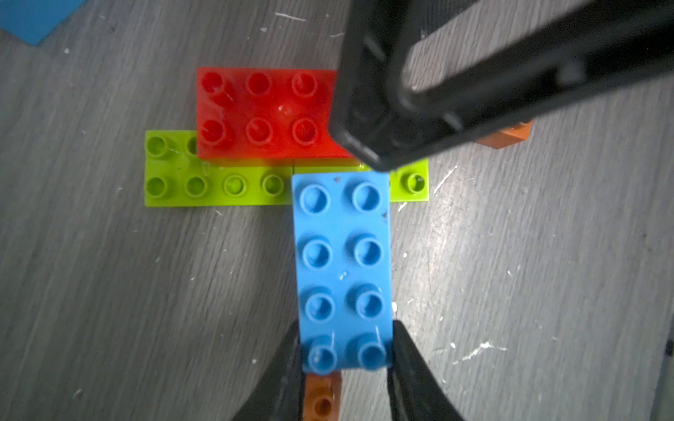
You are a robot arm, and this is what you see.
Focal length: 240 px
If paper is unrolled rightward across the image from beyond both, which of the blue brick seen at (340, 202) or the lime green brick seen at (183, 181) vanishes under it second?
Answer:
the blue brick
If the screen darkens row by row starting at the bottom, which of the lime green brick seen at (183, 181) or the red lego brick seen at (263, 110) goes dark first?
Answer:
the lime green brick
Moving the center of a region of interest from the blue brick seen at (340, 202) over to the lime green brick seen at (183, 181), is the horizontal move to the right or left?
Answer:
left
